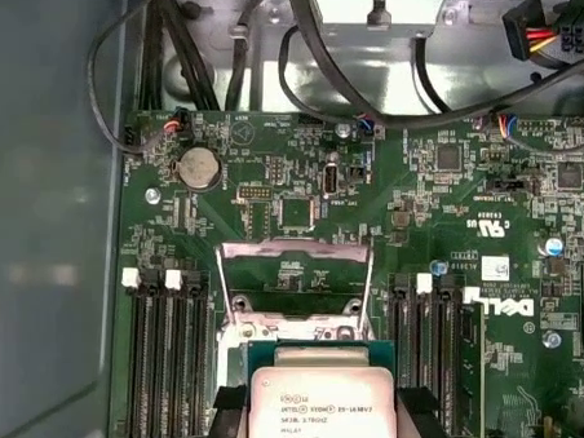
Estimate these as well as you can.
Measure the straight-line distance from pixel x=417, y=410 to pixel x=87, y=16. In millimetres, please. -> 200 millimeters
Compute the depth of pixel x=417, y=410 in camera coordinates. In millimetres, please. -> 132 millimeters
Which is closest to the camera between pixel x=228, y=43 and pixel x=63, y=353? -> pixel x=63, y=353
How far from the camera would you say pixel x=4, y=437 is in millimetres? -> 170 millimeters
For pixel x=314, y=187 and pixel x=65, y=84, whose distance to the camera is larger? -> pixel x=314, y=187
How far does pixel x=63, y=353 sit from pixel x=4, y=437 in millimetres? -> 42 millimeters
Distance between pixel x=314, y=187 and pixel x=65, y=84 please
In millimetres, please. -> 120 millimeters
